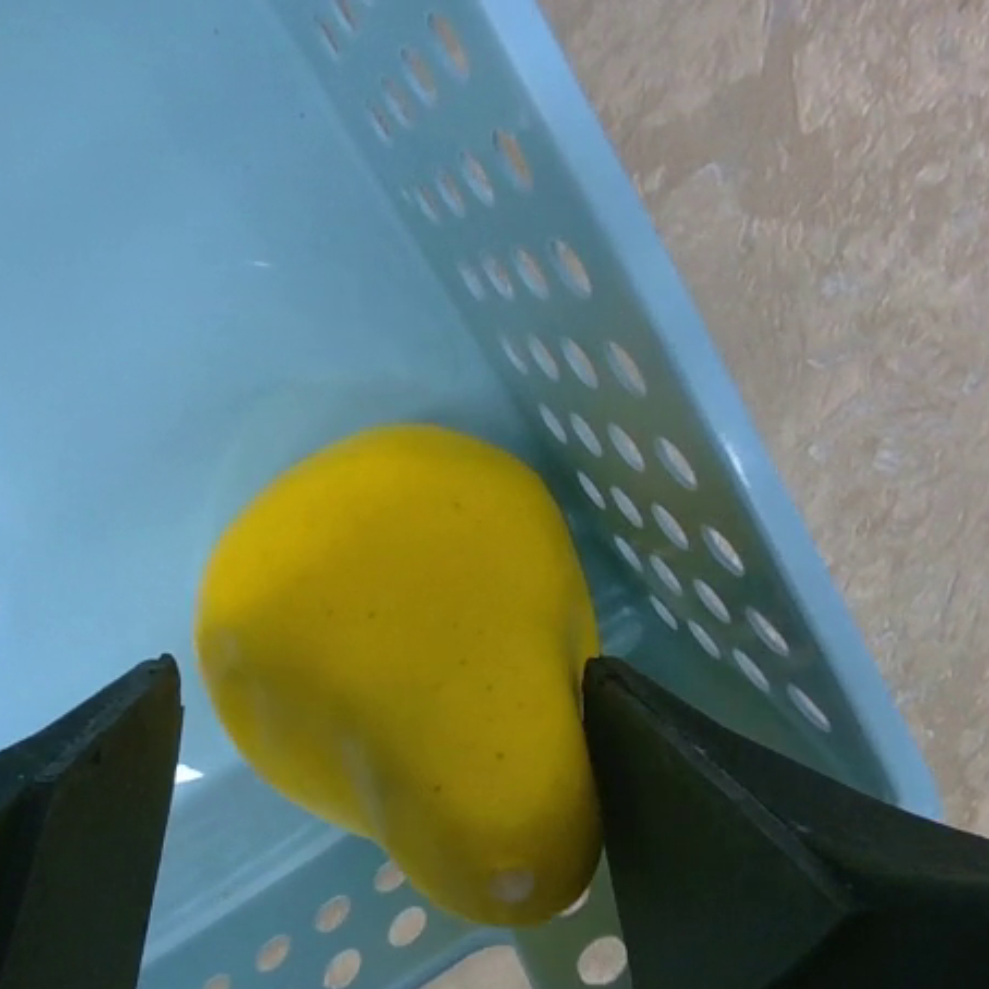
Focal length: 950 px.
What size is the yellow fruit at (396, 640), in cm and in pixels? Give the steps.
Real size ~ 6.9 cm
Endpoints: (395, 425), (399, 865)
Apparent size = sqrt((399 - 395)**2 + (865 - 425)**2) = 440 px
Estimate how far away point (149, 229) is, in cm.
17.2
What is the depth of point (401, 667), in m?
0.130
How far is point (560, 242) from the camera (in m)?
0.117
